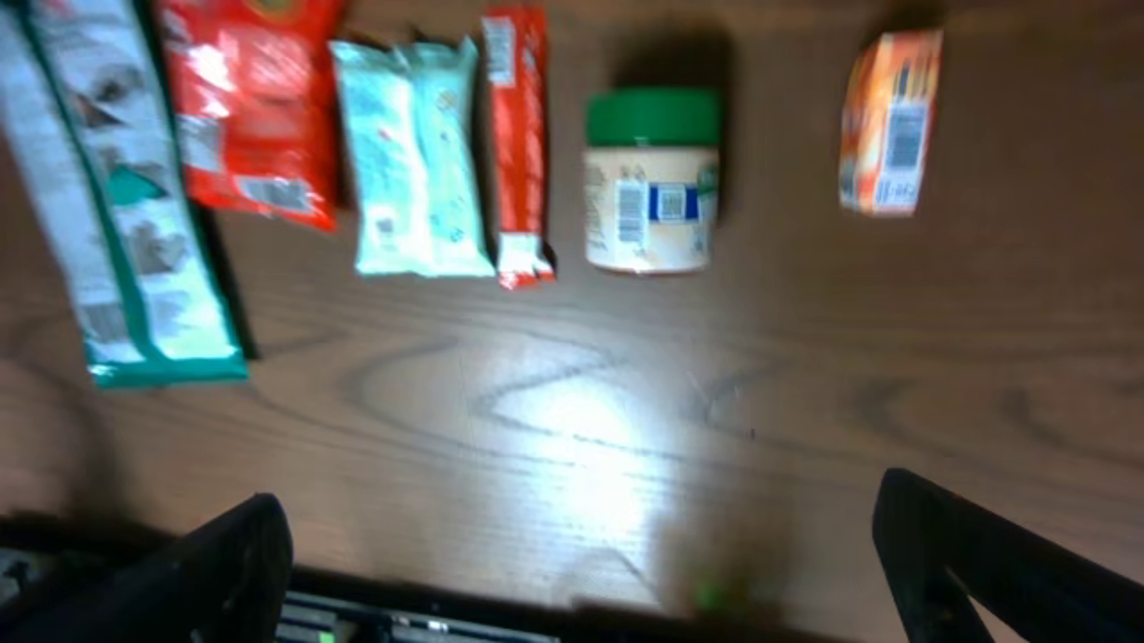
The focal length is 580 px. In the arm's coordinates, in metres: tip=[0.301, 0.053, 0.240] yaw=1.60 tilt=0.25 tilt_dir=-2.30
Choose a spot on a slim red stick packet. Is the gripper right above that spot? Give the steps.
Slim red stick packet: at (513, 36)
Where the gripper would land: (650, 270)
Offset right in the image ≈ -0.077 m
Offset up in the image ≈ 0.126 m
Image right, in the arm's axes = (cos(yaw), sin(yaw)) = (cos(1.60), sin(1.60)) = (-0.029, 1.000)
Image up, in the arm's axes = (-sin(yaw), cos(yaw)) = (-1.000, -0.029)
Move = offset right · image right + offset up · image up = -0.077 · (-0.029, 1.000) + 0.126 · (-1.000, -0.029) = (-0.124, -0.081) m
Goal = tip + move = (0.301, 0.053) + (-0.124, -0.081) = (0.177, -0.028) m
Length of the move = √((-0.124)² + (-0.081)²) = 0.148 m
Lined up (within 0.02 m)? 0.148 ≥ 0.02, so no
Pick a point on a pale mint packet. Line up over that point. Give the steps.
Pale mint packet: at (406, 83)
Where the gripper would land: (650, 270)
Offset right in the image ≈ -0.134 m
Offset up in the image ≈ 0.102 m
Image right, in the arm's axes = (cos(yaw), sin(yaw)) = (cos(1.60), sin(1.60)) = (-0.029, 1.000)
Image up, in the arm's axes = (-sin(yaw), cos(yaw)) = (-1.000, -0.029)
Move = offset right · image right + offset up · image up = -0.134 · (-0.029, 1.000) + 0.102 · (-1.000, -0.029) = (-0.098, -0.137) m
Goal = tip + move = (0.301, 0.053) + (-0.098, -0.137) = (0.203, -0.084) m
Length of the move = √((-0.098)² + (-0.137)²) = 0.168 m
Lined up before moving (within 0.02 m)? 0.168 ≥ 0.02, so no
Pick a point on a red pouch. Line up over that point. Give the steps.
Red pouch: at (247, 54)
Where the gripper would land: (650, 270)
Offset right in the image ≈ -0.226 m
Offset up in the image ≈ 0.119 m
Image right, in the arm's axes = (cos(yaw), sin(yaw)) = (cos(1.60), sin(1.60)) = (-0.029, 1.000)
Image up, in the arm's axes = (-sin(yaw), cos(yaw)) = (-1.000, -0.029)
Move = offset right · image right + offset up · image up = -0.226 · (-0.029, 1.000) + 0.119 · (-1.000, -0.029) = (-0.112, -0.229) m
Goal = tip + move = (0.301, 0.053) + (-0.112, -0.229) = (0.189, -0.176) m
Length of the move = √((-0.112)² + (-0.229)²) = 0.255 m
Lined up before moving (within 0.02 m)? 0.255 ≥ 0.02, so no
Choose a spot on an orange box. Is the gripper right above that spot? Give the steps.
Orange box: at (887, 113)
Where the gripper would land: (650, 270)
Offset right in the image ≈ 0.101 m
Offset up in the image ≈ 0.082 m
Image right, in the arm's axes = (cos(yaw), sin(yaw)) = (cos(1.60), sin(1.60)) = (-0.029, 1.000)
Image up, in the arm's axes = (-sin(yaw), cos(yaw)) = (-1.000, -0.029)
Move = offset right · image right + offset up · image up = 0.101 · (-0.029, 1.000) + 0.082 · (-1.000, -0.029) = (-0.085, 0.099) m
Goal = tip + move = (0.301, 0.053) + (-0.085, 0.099) = (0.216, 0.152) m
Length of the move = √((-0.085)² + 0.099²) = 0.130 m
Lined up (within 0.02 m)? 0.130 ≥ 0.02, so no
